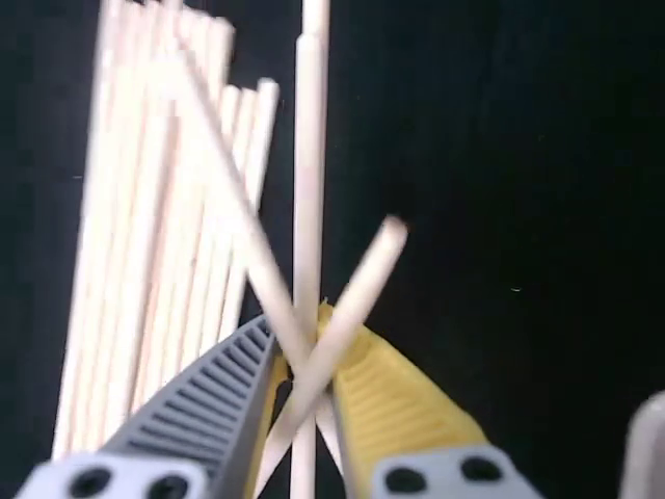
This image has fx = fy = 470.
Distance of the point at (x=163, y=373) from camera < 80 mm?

nope

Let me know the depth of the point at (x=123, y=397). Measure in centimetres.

roughly 16.6 cm

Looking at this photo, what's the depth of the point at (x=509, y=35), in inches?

roughly 5.3 in

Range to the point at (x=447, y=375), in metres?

roughly 0.157 m

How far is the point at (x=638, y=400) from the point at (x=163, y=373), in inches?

roughly 6.2 in

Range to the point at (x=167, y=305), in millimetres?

roughly 159 mm

